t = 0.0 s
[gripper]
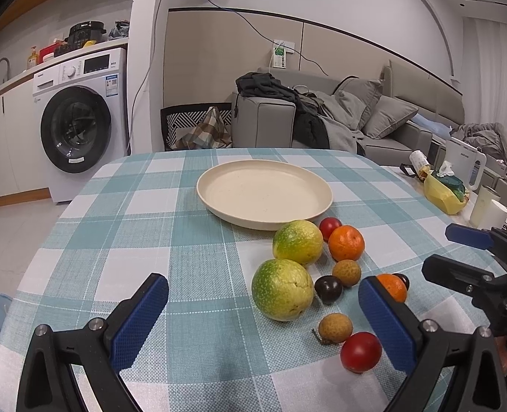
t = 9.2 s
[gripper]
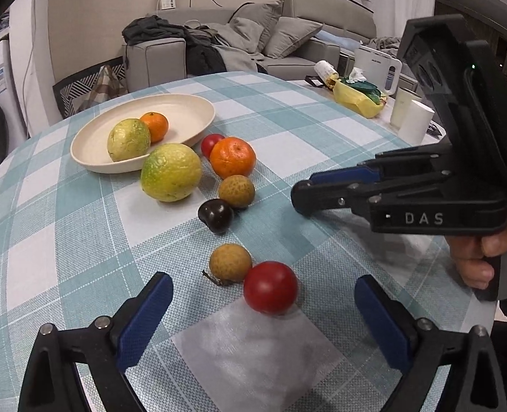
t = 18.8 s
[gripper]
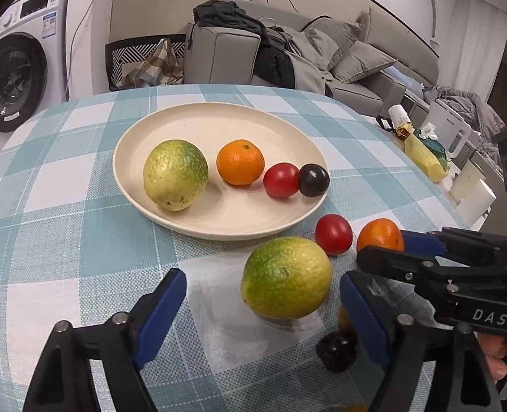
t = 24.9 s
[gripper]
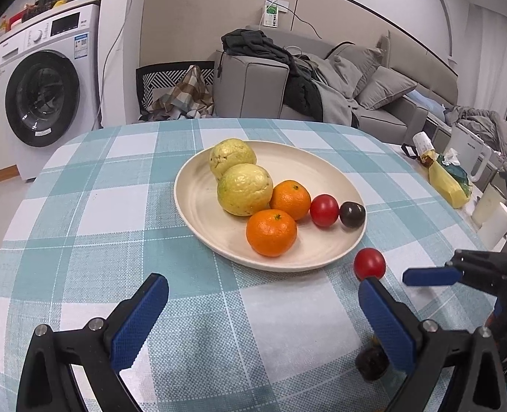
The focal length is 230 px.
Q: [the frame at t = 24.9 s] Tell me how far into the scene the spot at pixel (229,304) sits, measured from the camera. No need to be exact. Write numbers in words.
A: Sixteen centimetres
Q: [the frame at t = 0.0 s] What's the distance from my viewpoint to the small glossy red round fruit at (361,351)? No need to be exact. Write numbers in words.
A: Twelve centimetres
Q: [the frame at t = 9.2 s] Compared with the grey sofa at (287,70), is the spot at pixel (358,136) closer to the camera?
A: Yes
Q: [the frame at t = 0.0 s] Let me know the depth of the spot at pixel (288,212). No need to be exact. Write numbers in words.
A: Thirty-one centimetres
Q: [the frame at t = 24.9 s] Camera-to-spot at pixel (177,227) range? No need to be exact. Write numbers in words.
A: Twenty-one centimetres
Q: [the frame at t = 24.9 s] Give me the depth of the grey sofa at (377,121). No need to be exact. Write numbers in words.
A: One hundred ten centimetres
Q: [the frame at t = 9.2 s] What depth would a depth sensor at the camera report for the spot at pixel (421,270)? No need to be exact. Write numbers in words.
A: Fifteen centimetres
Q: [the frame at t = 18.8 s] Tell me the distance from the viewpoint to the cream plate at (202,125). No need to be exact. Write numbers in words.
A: Twenty-five centimetres
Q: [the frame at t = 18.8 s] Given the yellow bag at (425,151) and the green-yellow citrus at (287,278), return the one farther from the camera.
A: The yellow bag
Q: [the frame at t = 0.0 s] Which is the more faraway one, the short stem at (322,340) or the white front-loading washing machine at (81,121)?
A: The white front-loading washing machine
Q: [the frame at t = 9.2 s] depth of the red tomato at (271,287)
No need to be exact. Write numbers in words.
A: Eleven centimetres
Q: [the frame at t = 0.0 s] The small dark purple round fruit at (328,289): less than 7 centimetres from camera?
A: No
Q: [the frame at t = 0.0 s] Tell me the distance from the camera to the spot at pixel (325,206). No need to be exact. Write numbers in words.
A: Thirty centimetres
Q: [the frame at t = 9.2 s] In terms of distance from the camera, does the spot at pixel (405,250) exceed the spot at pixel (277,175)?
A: No
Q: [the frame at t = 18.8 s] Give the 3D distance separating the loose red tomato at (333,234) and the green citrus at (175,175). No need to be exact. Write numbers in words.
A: Twelve centimetres
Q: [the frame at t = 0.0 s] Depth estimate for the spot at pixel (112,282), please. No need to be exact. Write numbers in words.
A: Nineteen centimetres
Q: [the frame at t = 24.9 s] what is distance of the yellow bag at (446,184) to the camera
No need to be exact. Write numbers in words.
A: Forty-seven centimetres
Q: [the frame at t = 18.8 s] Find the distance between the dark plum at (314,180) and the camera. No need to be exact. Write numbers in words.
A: Seventeen centimetres
